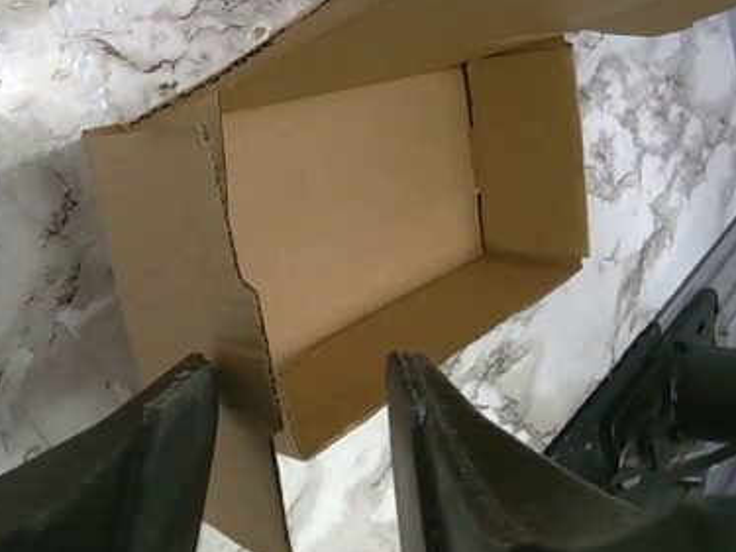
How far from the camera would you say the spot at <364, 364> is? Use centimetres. 26.2 centimetres
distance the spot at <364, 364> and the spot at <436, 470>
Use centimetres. 17.1 centimetres
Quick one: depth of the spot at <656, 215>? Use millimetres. 521 millimetres
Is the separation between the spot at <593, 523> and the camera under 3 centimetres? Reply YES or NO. NO
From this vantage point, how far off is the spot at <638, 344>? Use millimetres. 499 millimetres
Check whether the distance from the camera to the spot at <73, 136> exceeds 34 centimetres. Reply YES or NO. NO
